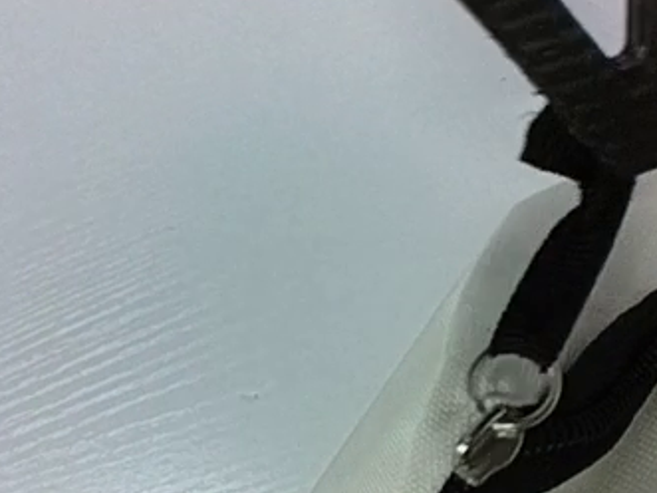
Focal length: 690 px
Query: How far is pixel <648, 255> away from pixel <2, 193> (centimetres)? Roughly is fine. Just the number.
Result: 19
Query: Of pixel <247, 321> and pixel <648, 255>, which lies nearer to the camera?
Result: pixel <648, 255>
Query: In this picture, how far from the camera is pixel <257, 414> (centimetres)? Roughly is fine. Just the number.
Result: 19
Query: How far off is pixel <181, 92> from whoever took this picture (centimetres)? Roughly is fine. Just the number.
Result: 22
